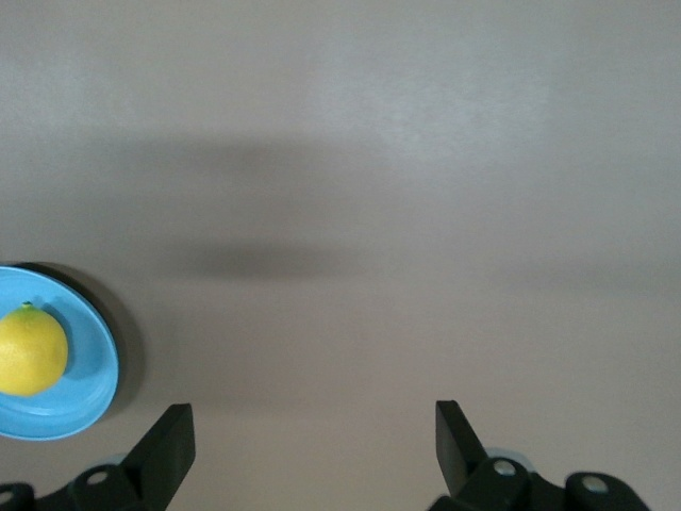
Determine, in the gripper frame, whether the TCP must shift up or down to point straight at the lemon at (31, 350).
down
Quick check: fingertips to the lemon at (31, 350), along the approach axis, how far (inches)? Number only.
8.6
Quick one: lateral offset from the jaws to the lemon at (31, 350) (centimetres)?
left: 28.1
